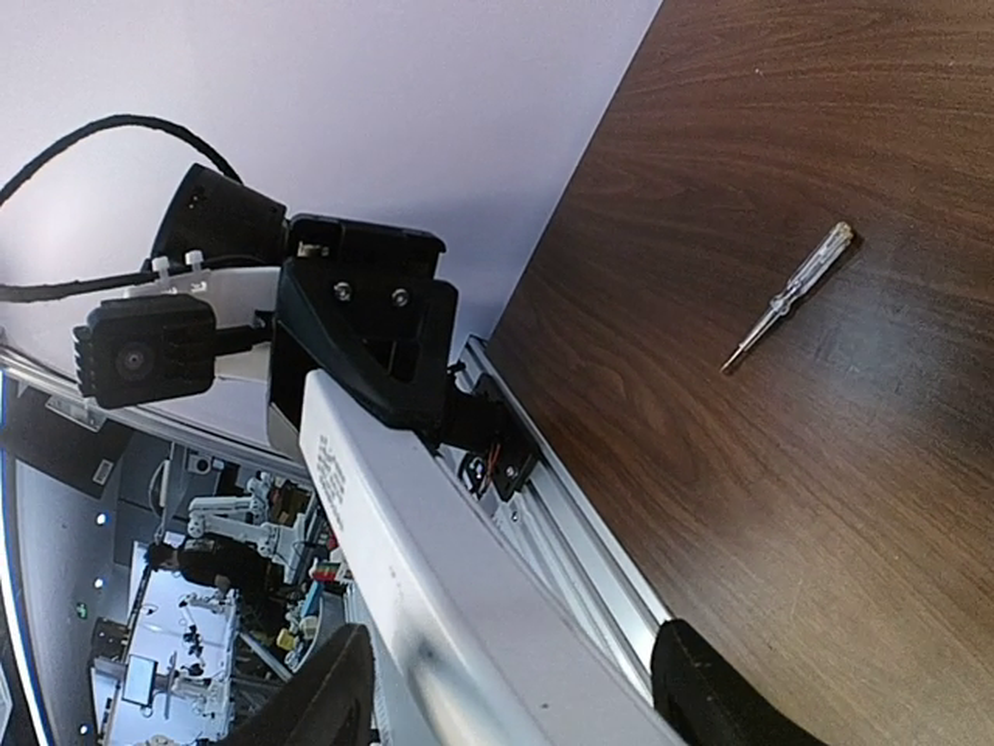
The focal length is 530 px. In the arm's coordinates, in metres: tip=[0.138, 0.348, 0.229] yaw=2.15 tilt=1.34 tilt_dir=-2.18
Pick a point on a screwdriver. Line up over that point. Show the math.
Screwdriver: at (836, 241)
Spot straight below the gripper: (513, 652)
Offset right in the image ≈ 0.062 m
Offset up in the image ≈ 0.219 m
Image right, in the arm's axes = (cos(yaw), sin(yaw)) = (cos(2.15), sin(2.15)) = (-0.547, 0.837)
Image up, in the arm's axes = (-sin(yaw), cos(yaw)) = (-0.837, -0.547)
Move = offset right * image right + offset up * image up = 0.062 * (-0.547, 0.837) + 0.219 * (-0.837, -0.547) = (-0.217, -0.068) m
Goal = tip + move = (0.138, 0.348) + (-0.217, -0.068) = (-0.079, 0.280) m
Length of the move = sqrt((-0.217)^2 + (-0.068)^2) = 0.227 m
Already lined up (within 0.02 m)? 0.227 >= 0.02, so no
